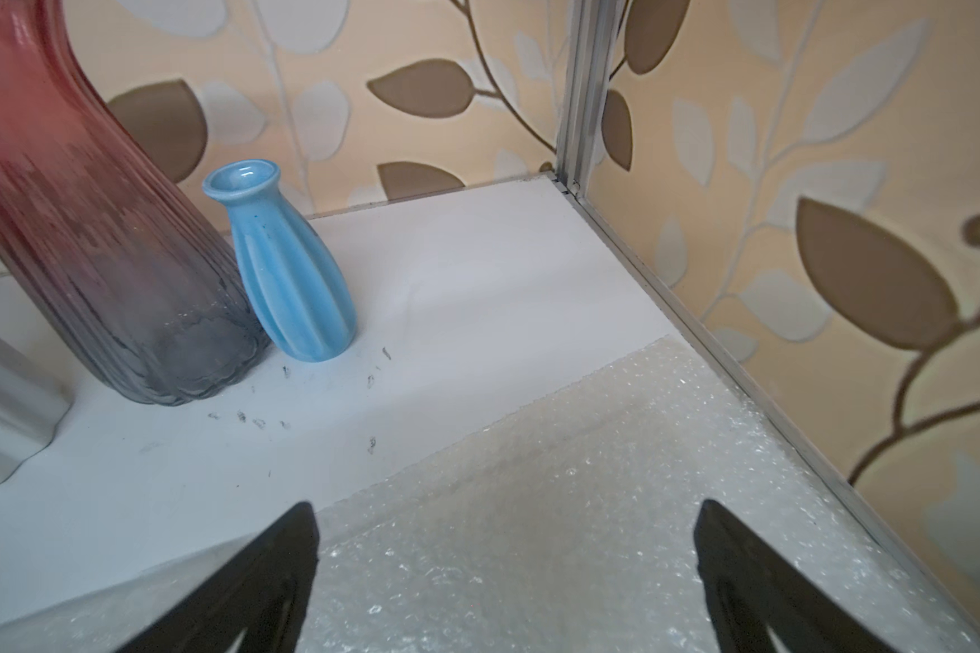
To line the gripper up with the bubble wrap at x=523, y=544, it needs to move 12 millimetres to the right.
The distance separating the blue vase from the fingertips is 197 millimetres.
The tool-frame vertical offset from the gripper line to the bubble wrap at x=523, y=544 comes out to 108 millimetres down.
